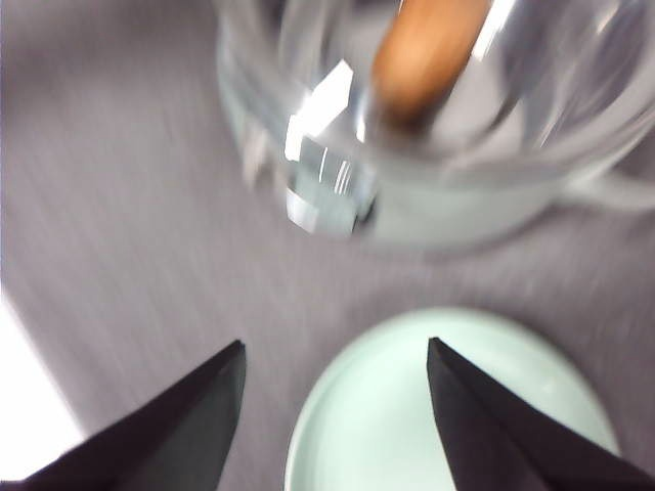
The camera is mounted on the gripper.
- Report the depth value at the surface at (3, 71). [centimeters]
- ~35 cm
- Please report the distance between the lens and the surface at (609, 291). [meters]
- ~0.33 m
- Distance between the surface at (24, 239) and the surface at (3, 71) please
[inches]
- ~5 in
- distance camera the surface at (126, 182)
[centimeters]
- ~33 cm
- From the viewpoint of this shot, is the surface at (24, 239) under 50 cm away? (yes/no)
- yes
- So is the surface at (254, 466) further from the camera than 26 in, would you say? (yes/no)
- no
